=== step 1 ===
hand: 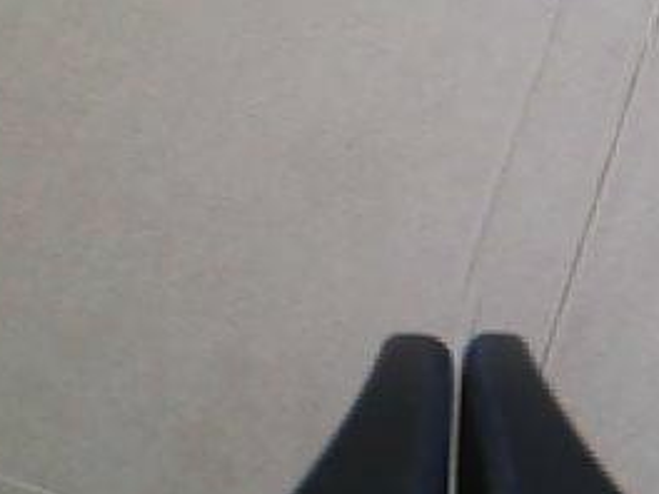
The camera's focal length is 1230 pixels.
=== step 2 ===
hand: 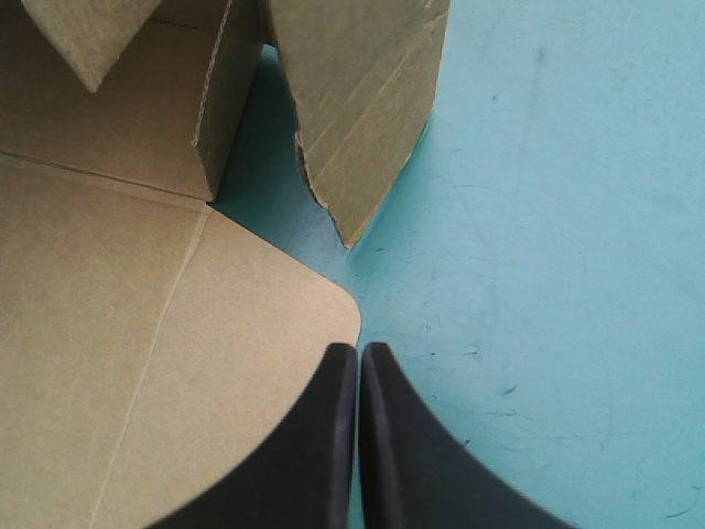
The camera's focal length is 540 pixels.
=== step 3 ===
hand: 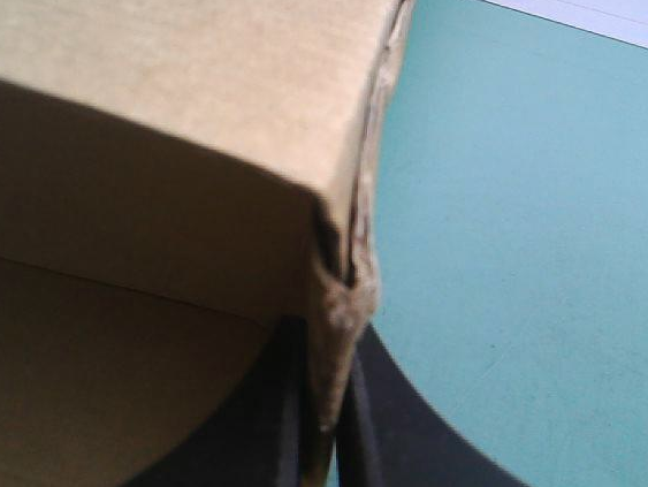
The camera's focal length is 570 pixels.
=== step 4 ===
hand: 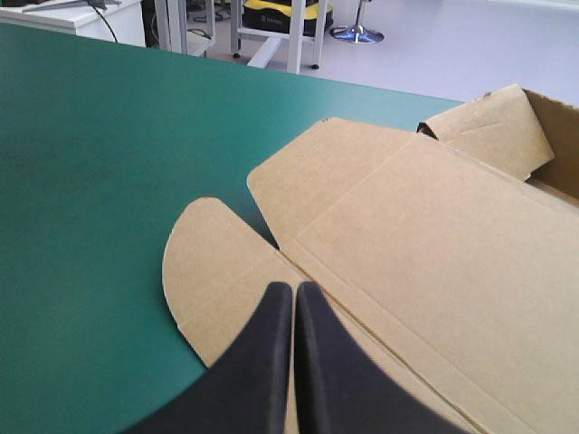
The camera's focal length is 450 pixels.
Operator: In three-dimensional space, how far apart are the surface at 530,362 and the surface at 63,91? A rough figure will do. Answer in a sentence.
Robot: The distance separating the surface at 530,362 and the surface at 63,91 is roughly 655 millimetres.
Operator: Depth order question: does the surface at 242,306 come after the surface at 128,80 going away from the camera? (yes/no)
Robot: No.
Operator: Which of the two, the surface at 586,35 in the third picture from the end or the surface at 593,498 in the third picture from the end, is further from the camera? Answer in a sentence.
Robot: Of the pair the surface at 586,35 in the third picture from the end and the surface at 593,498 in the third picture from the end, the one farther out is the surface at 586,35 in the third picture from the end.
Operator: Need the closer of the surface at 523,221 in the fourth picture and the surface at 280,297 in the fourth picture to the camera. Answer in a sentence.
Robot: Of the surface at 523,221 in the fourth picture and the surface at 280,297 in the fourth picture, the one in front from the camera's view is the surface at 280,297 in the fourth picture.
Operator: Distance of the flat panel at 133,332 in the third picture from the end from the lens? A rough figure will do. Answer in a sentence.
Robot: In camera coordinates, the flat panel at 133,332 in the third picture from the end has a depth of 276 millimetres.
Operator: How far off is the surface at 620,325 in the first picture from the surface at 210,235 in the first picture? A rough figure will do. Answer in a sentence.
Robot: The real-world distance between the surface at 210,235 in the first picture and the surface at 620,325 in the first picture is approximately 91 millimetres.
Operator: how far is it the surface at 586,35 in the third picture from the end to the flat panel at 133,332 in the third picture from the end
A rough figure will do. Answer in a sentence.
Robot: distance from the surface at 586,35 in the third picture from the end to the flat panel at 133,332 in the third picture from the end is roughly 293 millimetres
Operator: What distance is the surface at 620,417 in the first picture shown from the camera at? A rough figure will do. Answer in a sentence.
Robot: From where the picture was taken, the surface at 620,417 in the first picture shown is about 260 millimetres away.
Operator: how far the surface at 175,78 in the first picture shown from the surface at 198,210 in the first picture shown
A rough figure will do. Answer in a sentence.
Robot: Measured in 3D, the distance from the surface at 175,78 in the first picture shown to the surface at 198,210 in the first picture shown is 31 millimetres.
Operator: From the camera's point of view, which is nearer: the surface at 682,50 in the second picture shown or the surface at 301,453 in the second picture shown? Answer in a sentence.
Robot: Depth-wise, of the surface at 682,50 in the second picture shown and the surface at 301,453 in the second picture shown, the nearer is the surface at 301,453 in the second picture shown.
